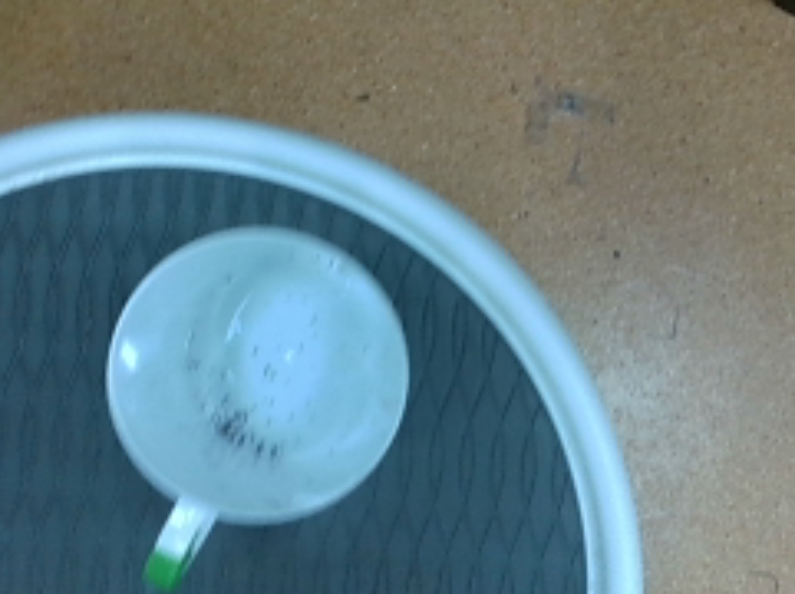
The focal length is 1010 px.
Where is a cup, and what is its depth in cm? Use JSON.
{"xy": [258, 364], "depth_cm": 31.2}
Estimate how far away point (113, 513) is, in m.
0.32
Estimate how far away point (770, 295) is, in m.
0.51
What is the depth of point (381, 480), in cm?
32.5
